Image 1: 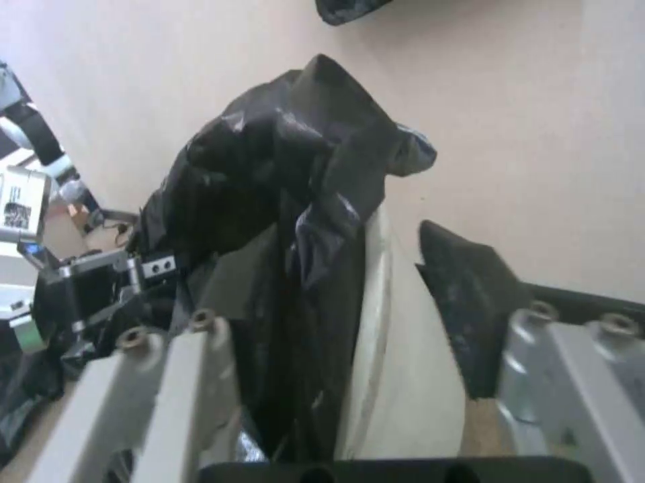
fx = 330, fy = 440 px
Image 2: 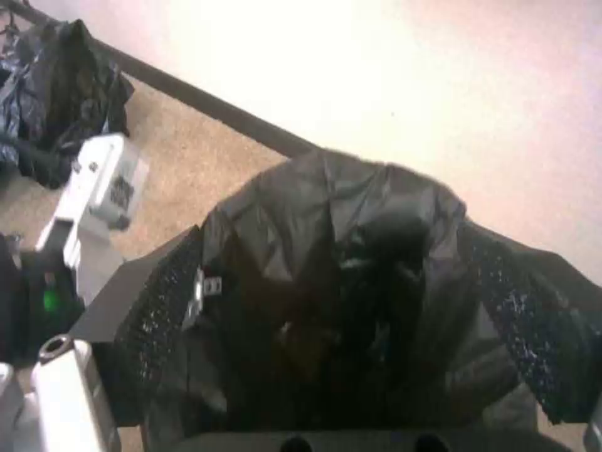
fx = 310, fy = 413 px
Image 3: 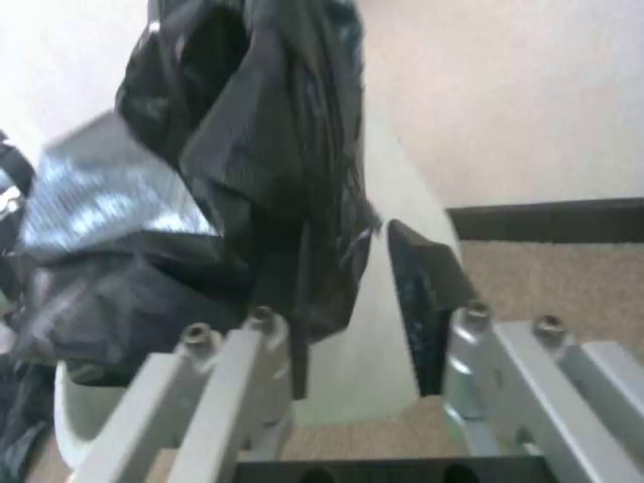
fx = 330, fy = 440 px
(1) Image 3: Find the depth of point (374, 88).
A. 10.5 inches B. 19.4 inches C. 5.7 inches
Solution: B
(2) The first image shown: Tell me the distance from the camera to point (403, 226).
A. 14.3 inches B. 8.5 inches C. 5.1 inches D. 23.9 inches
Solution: D
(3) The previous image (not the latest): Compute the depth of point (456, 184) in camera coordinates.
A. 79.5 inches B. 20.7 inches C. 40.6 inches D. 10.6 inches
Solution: B
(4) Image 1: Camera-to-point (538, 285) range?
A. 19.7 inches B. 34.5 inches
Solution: A
